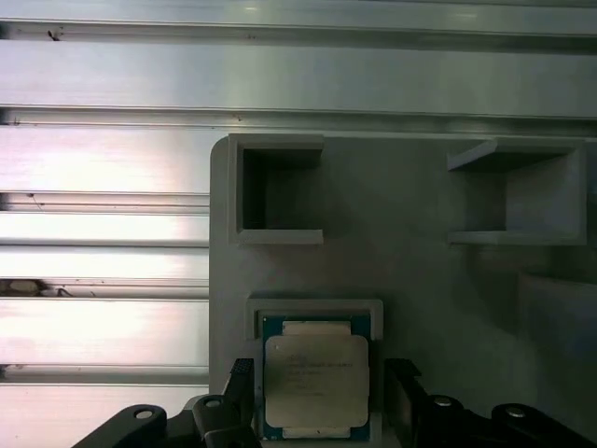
depth at the cpu seen at (315, 381) (m):
0.150
distance the cpu seen at (315, 381) to the grey holder seen at (410, 271) (m):
0.063
the spot at pixel (63, 132) depth (from camera) (m):
0.170
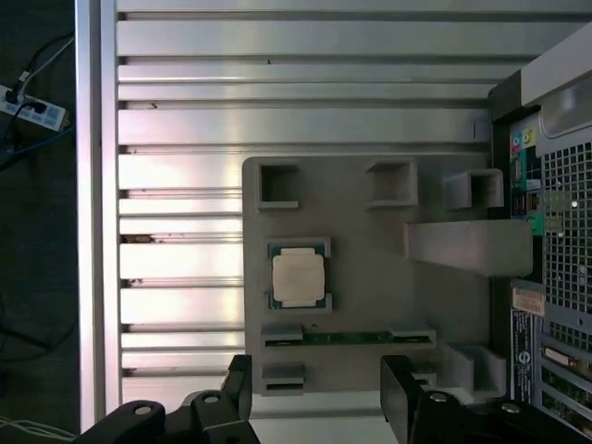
depth at the spot at pixel (450, 156) (m):
0.319
distance the spot at pixel (56, 348) to the long green memory stick seen at (348, 337) (m):
1.147
the spot at pixel (346, 400) depth (from camera) (m):
0.326
